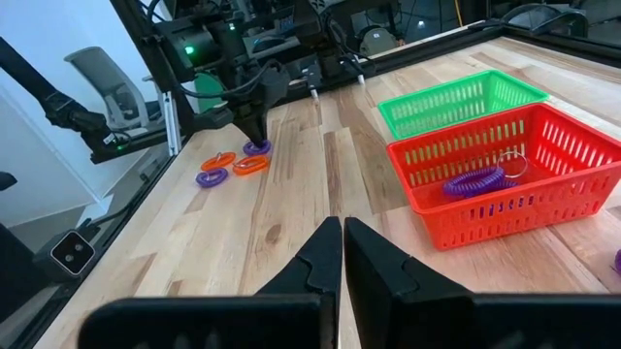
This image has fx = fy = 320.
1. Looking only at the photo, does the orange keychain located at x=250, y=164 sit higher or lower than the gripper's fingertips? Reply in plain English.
In the photo, the orange keychain located at x=250, y=164 appears higher than the gripper's fingertips.
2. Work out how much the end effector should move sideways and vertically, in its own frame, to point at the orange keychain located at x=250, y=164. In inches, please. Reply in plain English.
The in-plane displacement from the gripper axis to the orange keychain located at x=250, y=164 amounts to 4.5in to the left and 4.3in down.
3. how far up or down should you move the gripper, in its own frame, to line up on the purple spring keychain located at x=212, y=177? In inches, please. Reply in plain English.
The up/down move of the end effector in its own frame that lines it up with the purple spring keychain located at x=212, y=177 is 5.1in down.
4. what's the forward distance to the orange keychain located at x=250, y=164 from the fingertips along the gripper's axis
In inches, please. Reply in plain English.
Ignoring sideways offset, the orange keychain located at x=250, y=164 is ahead of the fingertips along the gripper's pointing direction by 15.5in.
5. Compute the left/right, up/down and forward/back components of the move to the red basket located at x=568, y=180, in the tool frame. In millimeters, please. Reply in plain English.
Using the gripper's own axes, the move from the fingertips to the red basket located at x=568, y=180 is 170mm to the right, 25mm down and 110mm forward.
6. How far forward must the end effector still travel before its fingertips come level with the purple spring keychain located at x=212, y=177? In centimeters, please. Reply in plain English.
The approach depth from the fingertips to the purple spring keychain located at x=212, y=177 is about 38.8cm.
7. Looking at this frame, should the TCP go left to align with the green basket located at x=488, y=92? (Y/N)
N
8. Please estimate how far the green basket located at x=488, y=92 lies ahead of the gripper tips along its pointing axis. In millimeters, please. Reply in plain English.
The forward distance from the fingertips along the gripper's pointing direction to the green basket located at x=488, y=92 is 310mm.
